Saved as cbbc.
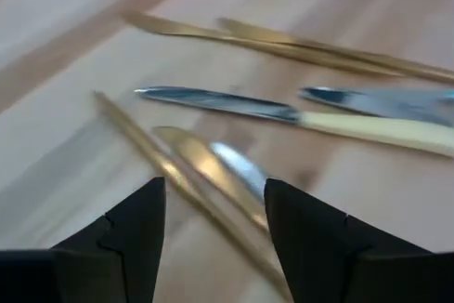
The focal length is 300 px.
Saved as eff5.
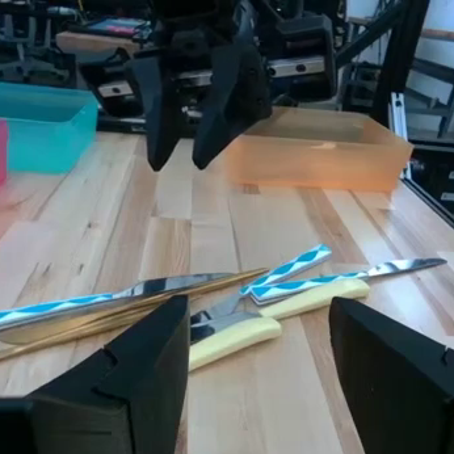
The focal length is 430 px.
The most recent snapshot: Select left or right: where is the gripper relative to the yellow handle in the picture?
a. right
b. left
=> b
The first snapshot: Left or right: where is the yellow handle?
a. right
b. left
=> a
